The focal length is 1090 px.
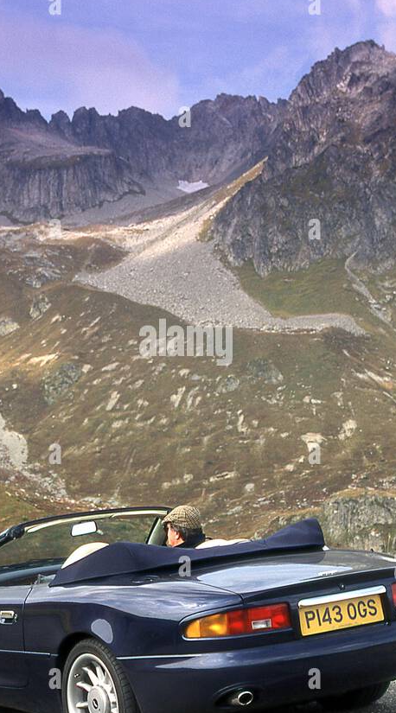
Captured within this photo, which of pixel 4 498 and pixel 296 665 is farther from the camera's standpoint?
pixel 4 498

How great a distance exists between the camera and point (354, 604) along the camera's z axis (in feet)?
18.4

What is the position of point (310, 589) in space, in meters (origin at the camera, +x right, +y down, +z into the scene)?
(0.57, 1.19, 5.50)

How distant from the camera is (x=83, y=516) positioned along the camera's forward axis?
6.60 m

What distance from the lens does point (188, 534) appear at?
657 centimetres

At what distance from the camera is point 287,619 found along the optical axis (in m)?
5.34

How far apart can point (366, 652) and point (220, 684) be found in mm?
854

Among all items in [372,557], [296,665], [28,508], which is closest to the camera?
[296,665]

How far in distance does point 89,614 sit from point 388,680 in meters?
1.65

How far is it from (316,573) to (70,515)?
1657 mm

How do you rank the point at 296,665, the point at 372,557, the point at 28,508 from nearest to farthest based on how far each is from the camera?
the point at 296,665 → the point at 372,557 → the point at 28,508

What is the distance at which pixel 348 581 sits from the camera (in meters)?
5.67

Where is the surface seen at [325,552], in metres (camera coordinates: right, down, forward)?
(0.75, 1.15, 6.34)

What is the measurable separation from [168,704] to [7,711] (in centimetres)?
219

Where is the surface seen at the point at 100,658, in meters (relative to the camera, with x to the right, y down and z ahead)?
(-0.49, 1.52, 5.42)

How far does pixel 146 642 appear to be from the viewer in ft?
17.2

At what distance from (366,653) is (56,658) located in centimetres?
161

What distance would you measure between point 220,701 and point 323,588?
2.70 feet

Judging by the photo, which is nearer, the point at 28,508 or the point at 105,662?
the point at 105,662

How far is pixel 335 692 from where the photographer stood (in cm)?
541

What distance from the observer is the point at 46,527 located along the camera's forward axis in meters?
6.57

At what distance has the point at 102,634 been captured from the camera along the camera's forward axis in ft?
17.7

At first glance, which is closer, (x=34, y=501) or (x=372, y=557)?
(x=372, y=557)
